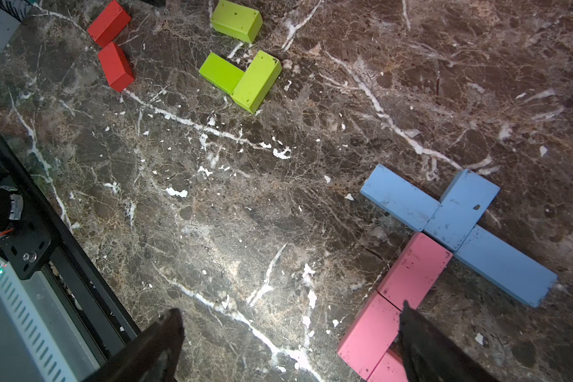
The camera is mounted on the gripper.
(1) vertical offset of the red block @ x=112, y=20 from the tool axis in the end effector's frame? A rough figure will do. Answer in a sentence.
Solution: In the tool frame, the vertical correction needed to align with the red block @ x=112, y=20 is 6 inches up.
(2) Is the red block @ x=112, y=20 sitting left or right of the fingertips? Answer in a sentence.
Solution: To reach the red block @ x=112, y=20, the hand has to go left.
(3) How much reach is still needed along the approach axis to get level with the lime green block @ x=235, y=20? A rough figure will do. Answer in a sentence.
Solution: In the gripper's forward direction, the gap from the tips to the lime green block @ x=235, y=20 measures 10 inches.
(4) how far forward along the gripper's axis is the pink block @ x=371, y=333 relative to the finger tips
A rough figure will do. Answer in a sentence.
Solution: To be level with the pink block @ x=371, y=333, the gripper must still advance 2 inches.
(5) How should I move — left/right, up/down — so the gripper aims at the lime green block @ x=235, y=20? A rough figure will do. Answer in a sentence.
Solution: For the TCP to aim directly at the lime green block @ x=235, y=20, the required in-plane correction is 3 inches to the left and 6 inches up.
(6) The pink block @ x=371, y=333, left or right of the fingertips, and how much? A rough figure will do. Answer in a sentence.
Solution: The lateral move that lines the hand up with the pink block @ x=371, y=333 is 3 inches to the right.
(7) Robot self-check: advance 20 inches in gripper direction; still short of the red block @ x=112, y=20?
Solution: Nope.
